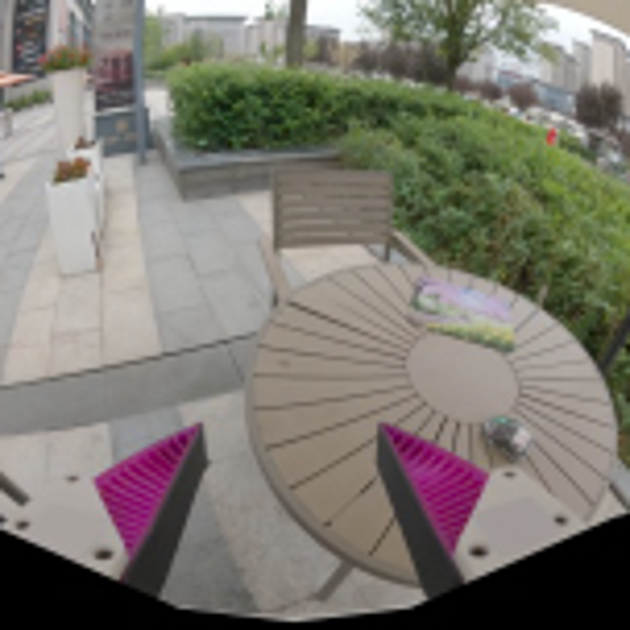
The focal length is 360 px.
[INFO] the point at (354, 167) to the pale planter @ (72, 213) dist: 7.8 ft
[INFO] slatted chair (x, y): (337, 213)
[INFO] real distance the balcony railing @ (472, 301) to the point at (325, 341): not visible
